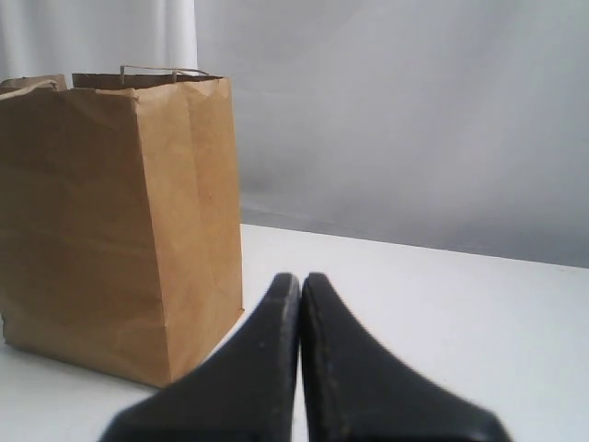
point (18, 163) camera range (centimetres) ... 38.4
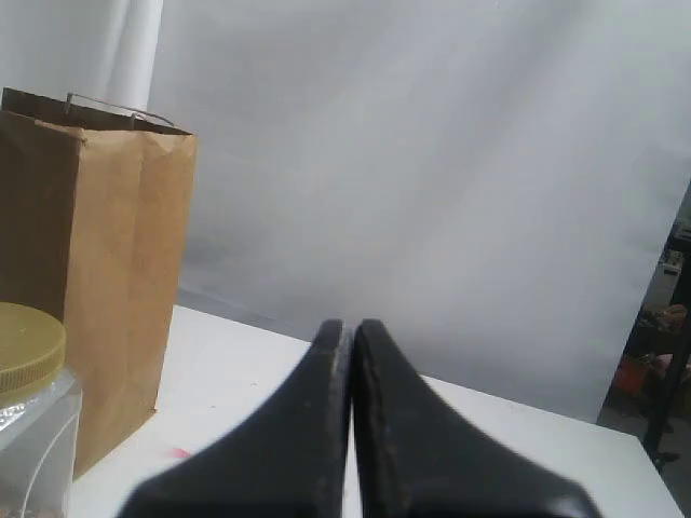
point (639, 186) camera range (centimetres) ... 72.3
